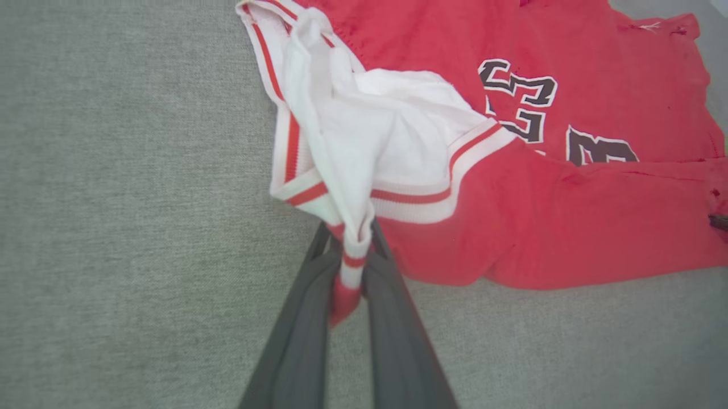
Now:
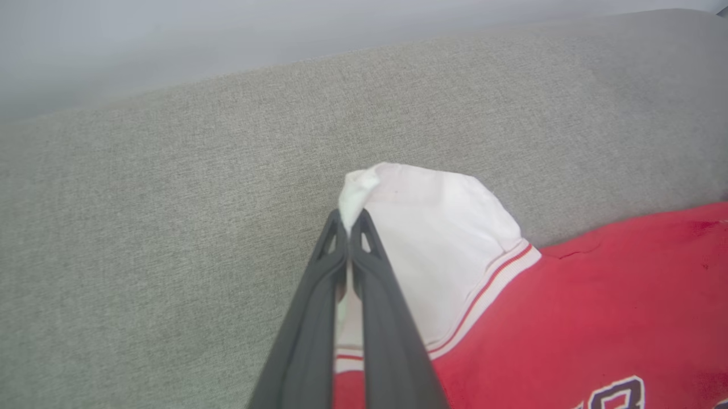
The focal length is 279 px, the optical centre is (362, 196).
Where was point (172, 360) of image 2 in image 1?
[140, 15]
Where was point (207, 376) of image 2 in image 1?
[172, 33]
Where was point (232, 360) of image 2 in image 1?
[199, 27]
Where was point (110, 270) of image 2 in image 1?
out of view
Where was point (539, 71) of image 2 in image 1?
out of view
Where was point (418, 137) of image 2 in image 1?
out of view
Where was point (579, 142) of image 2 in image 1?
out of view
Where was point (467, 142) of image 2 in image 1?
out of view
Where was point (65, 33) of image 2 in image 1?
out of view
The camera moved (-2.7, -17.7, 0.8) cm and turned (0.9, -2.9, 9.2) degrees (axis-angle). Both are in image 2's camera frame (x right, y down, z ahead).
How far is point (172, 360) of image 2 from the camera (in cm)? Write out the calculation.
Same point in image 1: (140, 15)
Lens distortion: too large to triangulate
Depth ≈ 15.5 cm
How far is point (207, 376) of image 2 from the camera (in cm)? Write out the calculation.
Same point in image 1: (172, 33)
Lens distortion: small
Without the rotation = (172, 33) rotated by (-0.9, 2.9, -9.2) degrees = (171, 74)
Disparity in y = 74 - 376 = -302 px
Pixels from centre = 74 - 196 = -122 px
Depth = (focal length * move down - pixels from centre * move ahead) / disparity = (279 * (-17.7) - (-122) * 0.8) / (-302) = (-4938.3 - (-97.6)) / (-302) = -4840.7 / (-302) = 16.0 cm
